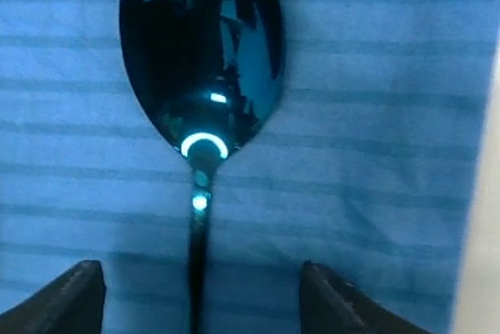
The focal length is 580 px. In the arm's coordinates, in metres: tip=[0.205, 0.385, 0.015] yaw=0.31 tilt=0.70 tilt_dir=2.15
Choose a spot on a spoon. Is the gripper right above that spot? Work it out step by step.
Spoon: pixel (199, 5)
Going straight down, the gripper lands at: (203, 271)
Gap right in the picture: about 0.004 m
Gap up in the picture: about 0.064 m
Picture right, in the arm's axes = (cos(yaw), sin(yaw)) = (cos(0.31), sin(0.31)) = (0.952, 0.305)
Picture up, in the arm's axes = (-sin(yaw), cos(yaw)) = (-0.305, 0.952)
Move = gap right * picture right + gap up * picture up = 0.004 * (0.952, 0.305) + 0.064 * (-0.305, 0.952) = (-0.016, 0.062) m
New position = tip + move = (0.205, 0.385) + (-0.016, 0.062) = (0.189, 0.447) m
Length of the move = sqrt((-0.016)^2 + 0.062^2) = 0.064 m
Lined up (within 0.02 m)? 0.064 >= 0.02, so no
